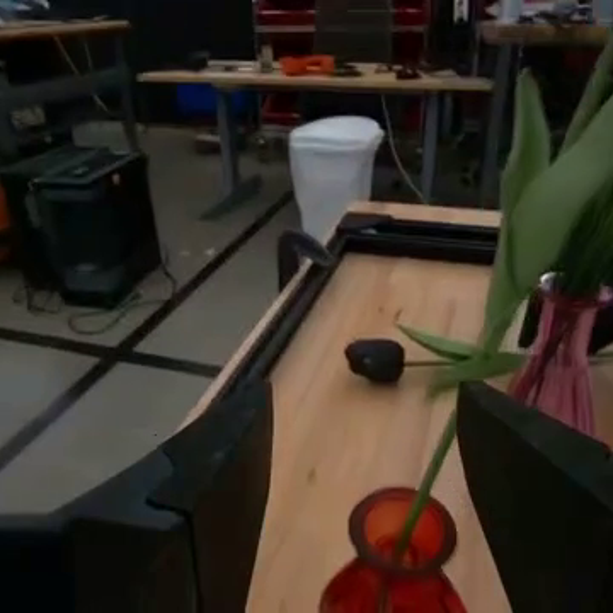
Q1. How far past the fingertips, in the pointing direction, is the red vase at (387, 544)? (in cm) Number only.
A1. 5.2

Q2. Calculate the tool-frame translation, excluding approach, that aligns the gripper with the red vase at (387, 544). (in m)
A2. right 0.011 and down 0.082

